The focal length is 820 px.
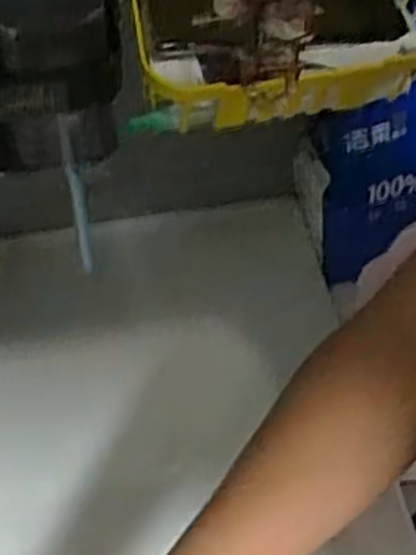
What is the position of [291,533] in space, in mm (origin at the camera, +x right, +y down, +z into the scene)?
(48, 147, 466)

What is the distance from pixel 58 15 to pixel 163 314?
1.145 ft

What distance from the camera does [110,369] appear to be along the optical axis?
2.417ft

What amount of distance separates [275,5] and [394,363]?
0.704 feet

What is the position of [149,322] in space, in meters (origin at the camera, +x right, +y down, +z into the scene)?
(-0.054, 0.042, 0.742)

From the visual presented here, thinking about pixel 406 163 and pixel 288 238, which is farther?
pixel 288 238

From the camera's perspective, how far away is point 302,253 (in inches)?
29.26

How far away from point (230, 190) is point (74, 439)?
0.867 feet

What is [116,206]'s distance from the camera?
72.6 cm

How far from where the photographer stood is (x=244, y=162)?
0.723 m

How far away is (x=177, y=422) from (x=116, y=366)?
0.075m

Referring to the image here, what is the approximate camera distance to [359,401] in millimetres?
452

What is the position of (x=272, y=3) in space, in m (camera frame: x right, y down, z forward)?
(0.035, -0.155, 0.491)

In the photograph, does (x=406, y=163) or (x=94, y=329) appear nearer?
(x=406, y=163)

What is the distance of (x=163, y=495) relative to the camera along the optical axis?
73.6 cm

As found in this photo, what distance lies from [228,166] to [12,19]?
0.315 metres

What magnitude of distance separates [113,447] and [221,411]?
0.103 metres

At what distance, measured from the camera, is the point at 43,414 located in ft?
2.371

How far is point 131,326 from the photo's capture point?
740mm

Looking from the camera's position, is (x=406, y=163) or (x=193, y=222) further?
(x=193, y=222)

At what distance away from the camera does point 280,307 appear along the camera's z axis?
747 mm
